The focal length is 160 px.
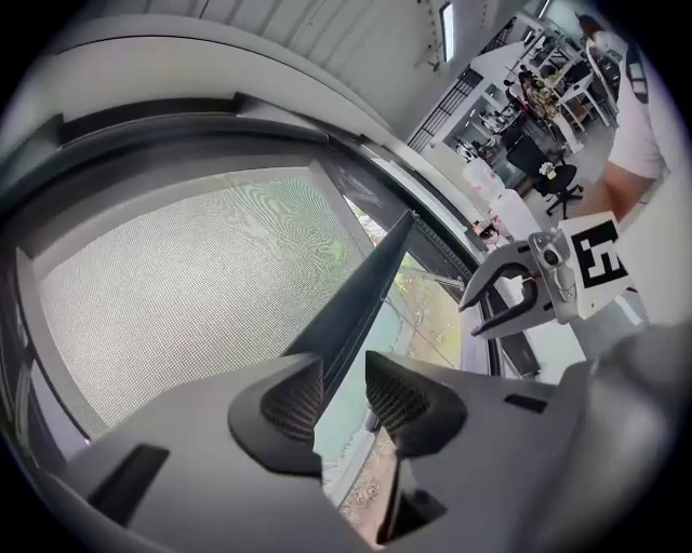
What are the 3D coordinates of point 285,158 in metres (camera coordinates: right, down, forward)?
(-0.170, -0.345, 0.408)

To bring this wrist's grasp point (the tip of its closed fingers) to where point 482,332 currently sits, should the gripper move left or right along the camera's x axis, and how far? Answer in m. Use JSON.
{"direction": "right", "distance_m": 0.154}

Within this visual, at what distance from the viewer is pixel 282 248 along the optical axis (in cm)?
37.1

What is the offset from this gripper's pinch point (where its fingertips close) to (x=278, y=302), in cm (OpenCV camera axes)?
(-14.4, 0.6, 21.5)

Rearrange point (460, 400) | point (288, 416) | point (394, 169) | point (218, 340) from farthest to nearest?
point (394, 169) → point (218, 340) → point (288, 416) → point (460, 400)

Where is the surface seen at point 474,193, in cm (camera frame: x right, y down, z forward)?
(206.5, -127.9, 201.5)

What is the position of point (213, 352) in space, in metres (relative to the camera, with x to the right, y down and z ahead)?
(-0.213, 0.129, 0.210)

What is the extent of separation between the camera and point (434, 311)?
2.011ft

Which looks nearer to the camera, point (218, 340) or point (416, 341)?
point (218, 340)

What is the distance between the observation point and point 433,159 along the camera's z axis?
214.0 centimetres

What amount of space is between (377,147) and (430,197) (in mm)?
954

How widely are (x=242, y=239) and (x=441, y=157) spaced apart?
3088mm

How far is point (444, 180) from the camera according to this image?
224.0 centimetres

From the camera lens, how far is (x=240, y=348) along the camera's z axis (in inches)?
9.62

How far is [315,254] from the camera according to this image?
441mm

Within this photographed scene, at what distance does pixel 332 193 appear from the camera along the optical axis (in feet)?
1.791

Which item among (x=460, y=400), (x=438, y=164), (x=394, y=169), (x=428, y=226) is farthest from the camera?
(x=438, y=164)

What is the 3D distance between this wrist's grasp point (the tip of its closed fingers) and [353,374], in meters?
0.358

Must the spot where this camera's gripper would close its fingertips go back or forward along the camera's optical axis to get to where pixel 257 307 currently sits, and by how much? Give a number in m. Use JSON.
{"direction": "forward", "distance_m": 0.181}

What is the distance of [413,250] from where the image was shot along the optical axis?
1.793 ft

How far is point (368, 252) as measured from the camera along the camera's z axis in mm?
606

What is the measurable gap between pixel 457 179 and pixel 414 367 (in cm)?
310.6

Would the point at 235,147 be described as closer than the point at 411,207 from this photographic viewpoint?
Yes

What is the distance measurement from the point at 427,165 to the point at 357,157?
2.688 m

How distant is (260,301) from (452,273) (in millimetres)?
576

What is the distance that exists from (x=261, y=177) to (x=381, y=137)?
280.9 cm
